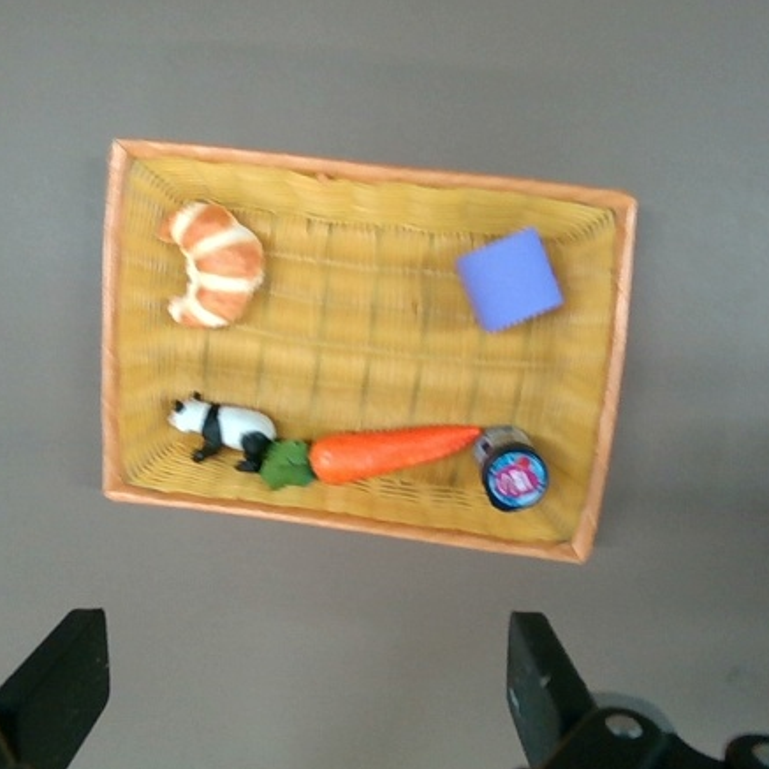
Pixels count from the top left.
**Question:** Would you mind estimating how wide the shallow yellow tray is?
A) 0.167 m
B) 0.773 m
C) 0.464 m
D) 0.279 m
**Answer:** D

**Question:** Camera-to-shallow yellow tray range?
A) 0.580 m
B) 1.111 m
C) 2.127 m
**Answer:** A

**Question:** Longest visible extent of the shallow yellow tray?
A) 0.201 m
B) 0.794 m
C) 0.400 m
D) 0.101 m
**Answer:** C

